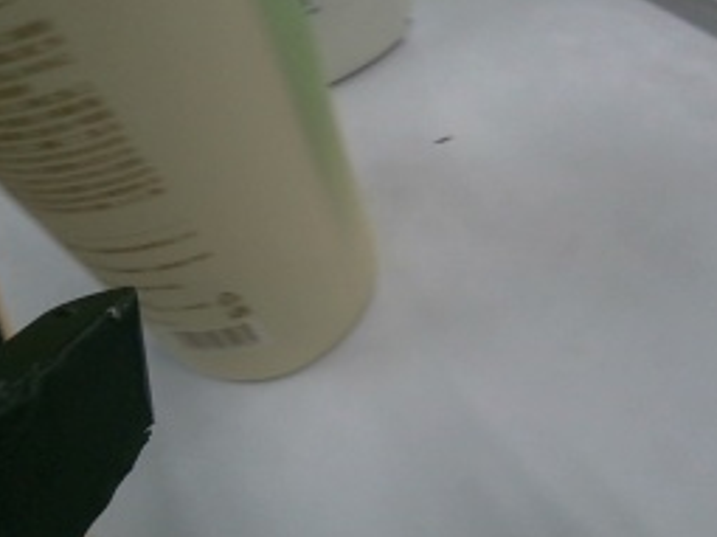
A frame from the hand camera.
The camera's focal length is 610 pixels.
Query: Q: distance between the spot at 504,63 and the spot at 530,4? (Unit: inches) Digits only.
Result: 1.6
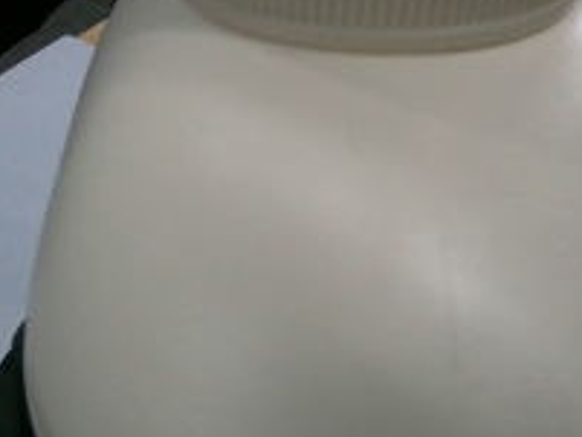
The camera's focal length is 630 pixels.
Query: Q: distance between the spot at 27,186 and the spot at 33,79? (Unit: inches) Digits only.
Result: 5.1
